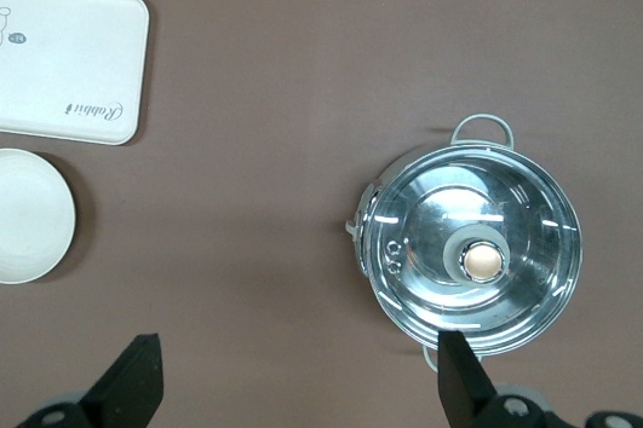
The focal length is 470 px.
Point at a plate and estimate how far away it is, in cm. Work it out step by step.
Pixel: (9, 210)
Opposite edges: (9, 149), (9, 283)
Apparent span = 283 - 149 = 134 px
True span ≈ 19.7 cm
Distance from the camera = focal length * true span / apparent span = 470 * 19.7 / 134 = 69.1 cm
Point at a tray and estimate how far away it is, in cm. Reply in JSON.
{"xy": [44, 59], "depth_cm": 68.4}
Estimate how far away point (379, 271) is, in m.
0.536
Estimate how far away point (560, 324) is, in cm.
64.6
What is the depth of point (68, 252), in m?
0.693
